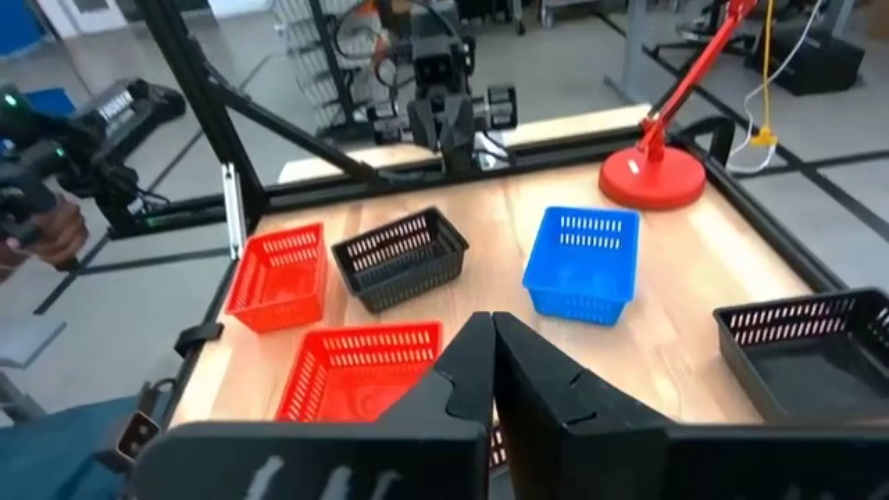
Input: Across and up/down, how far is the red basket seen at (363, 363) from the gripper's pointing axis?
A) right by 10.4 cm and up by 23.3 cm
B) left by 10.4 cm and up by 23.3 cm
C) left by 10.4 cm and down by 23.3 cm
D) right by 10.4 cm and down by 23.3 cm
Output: C
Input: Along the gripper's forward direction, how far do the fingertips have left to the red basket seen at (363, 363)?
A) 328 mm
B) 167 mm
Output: A
